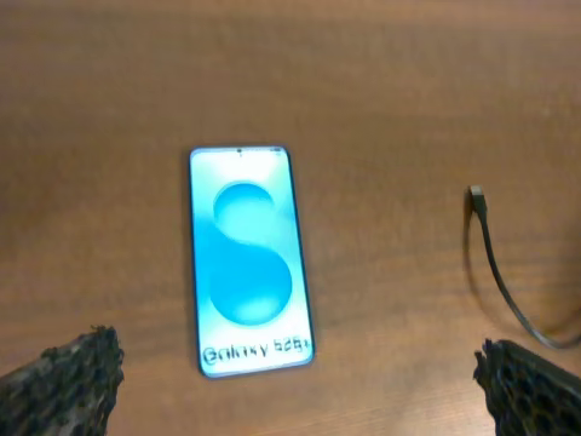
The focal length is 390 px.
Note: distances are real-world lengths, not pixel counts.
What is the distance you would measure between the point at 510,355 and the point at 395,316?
212 mm

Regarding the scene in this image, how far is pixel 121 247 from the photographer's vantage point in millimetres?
270

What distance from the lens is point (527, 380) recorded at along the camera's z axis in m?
0.075

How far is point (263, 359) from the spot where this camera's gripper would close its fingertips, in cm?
16.9

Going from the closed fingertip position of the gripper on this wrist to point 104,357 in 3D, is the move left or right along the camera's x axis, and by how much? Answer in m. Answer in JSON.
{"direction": "left", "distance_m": 0.044}

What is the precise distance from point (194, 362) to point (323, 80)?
250 mm

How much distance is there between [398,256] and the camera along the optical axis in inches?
11.94

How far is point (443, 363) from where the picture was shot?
0.282 m

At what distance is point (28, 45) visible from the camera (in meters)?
0.308

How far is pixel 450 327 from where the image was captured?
0.957ft

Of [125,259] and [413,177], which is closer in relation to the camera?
[125,259]

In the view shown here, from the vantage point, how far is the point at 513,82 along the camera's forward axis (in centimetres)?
38.8

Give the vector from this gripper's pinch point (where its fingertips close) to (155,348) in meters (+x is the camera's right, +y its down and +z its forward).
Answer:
(-0.089, 0.049, 0.158)

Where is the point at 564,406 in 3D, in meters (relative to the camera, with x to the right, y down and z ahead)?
(0.048, 0.033, 0.066)

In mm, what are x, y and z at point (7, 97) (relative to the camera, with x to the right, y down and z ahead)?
(-204, -87, 291)

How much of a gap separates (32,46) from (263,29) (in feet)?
0.601

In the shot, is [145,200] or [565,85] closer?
[145,200]

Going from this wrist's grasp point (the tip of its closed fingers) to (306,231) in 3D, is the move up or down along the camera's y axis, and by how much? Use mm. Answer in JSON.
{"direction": "up", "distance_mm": 23}

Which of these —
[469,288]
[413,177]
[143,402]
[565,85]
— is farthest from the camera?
[565,85]

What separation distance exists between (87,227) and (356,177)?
0.201 m

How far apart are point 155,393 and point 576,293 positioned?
0.338 metres

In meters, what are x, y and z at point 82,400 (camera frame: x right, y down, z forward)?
(-0.041, 0.036, 0.079)

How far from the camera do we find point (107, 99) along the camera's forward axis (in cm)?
30.4

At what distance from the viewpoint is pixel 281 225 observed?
286mm

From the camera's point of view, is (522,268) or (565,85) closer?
(522,268)

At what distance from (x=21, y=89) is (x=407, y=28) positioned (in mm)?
340

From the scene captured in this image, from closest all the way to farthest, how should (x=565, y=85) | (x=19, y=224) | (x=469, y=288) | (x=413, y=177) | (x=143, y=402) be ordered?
1. (x=143, y=402)
2. (x=19, y=224)
3. (x=469, y=288)
4. (x=413, y=177)
5. (x=565, y=85)
